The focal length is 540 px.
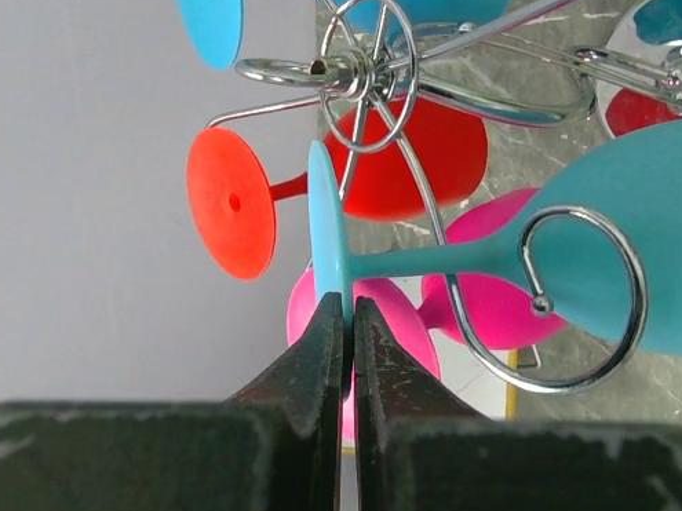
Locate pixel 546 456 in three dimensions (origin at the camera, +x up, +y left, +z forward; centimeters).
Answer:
(-1.4, -1.4, 3.8)

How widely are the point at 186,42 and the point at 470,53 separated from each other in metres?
0.328

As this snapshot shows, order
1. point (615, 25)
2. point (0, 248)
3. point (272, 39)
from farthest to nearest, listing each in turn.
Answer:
point (272, 39) > point (0, 248) > point (615, 25)

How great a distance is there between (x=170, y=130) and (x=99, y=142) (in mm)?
81

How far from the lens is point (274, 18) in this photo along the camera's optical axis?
0.684m

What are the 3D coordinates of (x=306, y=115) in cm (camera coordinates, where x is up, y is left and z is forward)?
(19.6, 4.8, 74.9)

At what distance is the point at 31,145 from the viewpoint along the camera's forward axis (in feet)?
1.832

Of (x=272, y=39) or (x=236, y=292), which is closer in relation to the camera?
(x=272, y=39)

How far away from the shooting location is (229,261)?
10.86 inches

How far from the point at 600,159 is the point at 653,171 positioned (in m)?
0.017

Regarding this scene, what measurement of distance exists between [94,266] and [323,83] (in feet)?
1.740

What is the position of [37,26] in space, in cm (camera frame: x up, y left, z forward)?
(22.9, 30.3, 53.5)

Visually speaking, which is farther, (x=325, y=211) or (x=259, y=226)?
(x=259, y=226)

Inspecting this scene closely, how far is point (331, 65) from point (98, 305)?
554 millimetres

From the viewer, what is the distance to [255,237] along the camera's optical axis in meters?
0.255

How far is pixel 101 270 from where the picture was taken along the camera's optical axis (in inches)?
24.96

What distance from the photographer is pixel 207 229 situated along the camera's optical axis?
284mm

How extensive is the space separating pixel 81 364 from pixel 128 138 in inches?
10.66

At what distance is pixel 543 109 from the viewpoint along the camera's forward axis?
210 millimetres

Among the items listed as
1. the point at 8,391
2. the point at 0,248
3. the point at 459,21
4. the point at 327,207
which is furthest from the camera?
the point at 8,391

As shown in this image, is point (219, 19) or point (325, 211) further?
point (219, 19)

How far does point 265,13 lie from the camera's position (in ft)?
2.213

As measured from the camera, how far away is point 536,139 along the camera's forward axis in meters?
0.495
